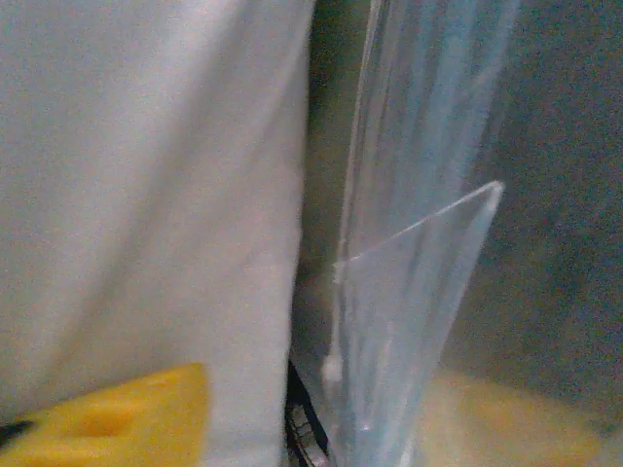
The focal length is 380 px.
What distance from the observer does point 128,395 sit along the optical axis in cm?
7.3

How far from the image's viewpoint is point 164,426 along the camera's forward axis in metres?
0.069

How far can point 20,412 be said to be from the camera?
71 mm

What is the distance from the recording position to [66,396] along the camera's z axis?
78mm

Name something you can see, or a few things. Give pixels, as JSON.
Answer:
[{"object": "clear plastic packet", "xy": [419, 293]}]

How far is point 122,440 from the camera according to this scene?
59mm

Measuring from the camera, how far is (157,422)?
6.6 cm
